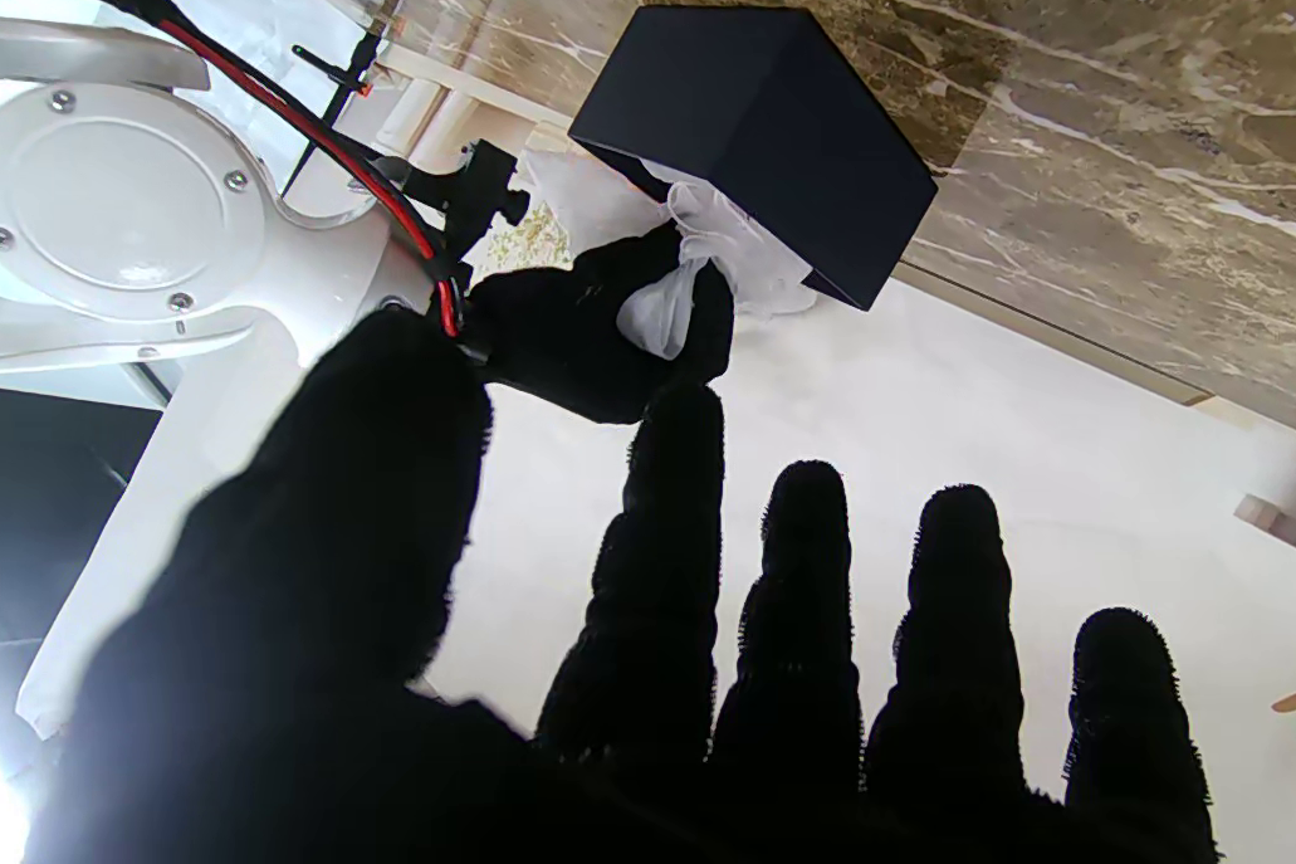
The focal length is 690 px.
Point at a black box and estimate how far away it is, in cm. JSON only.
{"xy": [729, 98], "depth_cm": 27.0}
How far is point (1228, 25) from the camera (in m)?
0.16
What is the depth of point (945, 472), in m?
0.59
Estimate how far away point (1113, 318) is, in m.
0.41
